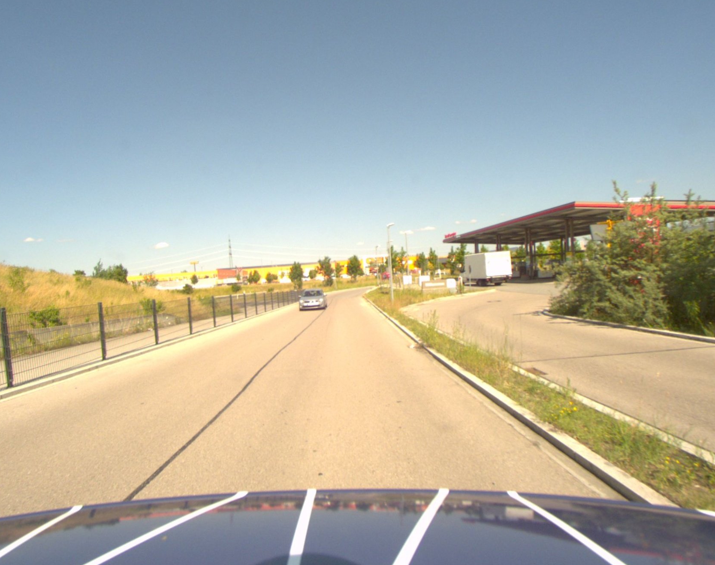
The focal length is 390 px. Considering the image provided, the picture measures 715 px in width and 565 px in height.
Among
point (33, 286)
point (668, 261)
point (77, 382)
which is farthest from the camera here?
point (33, 286)

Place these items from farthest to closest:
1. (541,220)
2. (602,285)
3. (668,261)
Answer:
(541,220), (668,261), (602,285)

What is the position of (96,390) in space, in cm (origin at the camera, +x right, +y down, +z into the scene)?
(-474, 194, 648)

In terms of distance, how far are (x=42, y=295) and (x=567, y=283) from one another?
80.8 feet

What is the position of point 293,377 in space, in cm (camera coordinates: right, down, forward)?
(-126, 180, 729)

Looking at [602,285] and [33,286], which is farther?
[33,286]

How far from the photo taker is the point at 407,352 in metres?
9.74

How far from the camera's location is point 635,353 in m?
8.12

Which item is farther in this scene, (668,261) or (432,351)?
(668,261)

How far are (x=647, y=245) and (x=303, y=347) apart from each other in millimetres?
9705

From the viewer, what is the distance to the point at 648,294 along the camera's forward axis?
31.8 feet

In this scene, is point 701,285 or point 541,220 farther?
point 541,220

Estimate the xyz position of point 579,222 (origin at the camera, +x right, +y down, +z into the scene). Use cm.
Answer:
(2246, -611, 4369)

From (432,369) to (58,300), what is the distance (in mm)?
22598

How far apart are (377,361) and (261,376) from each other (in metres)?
2.68

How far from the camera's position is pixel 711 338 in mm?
8343

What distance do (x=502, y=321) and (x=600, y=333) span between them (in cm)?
411

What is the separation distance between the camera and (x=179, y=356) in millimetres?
9802

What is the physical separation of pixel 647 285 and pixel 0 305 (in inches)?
1006

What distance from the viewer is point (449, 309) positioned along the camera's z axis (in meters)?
21.1

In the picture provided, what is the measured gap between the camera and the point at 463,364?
7.24 meters

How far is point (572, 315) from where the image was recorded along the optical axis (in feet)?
44.7

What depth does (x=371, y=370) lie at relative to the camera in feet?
25.5
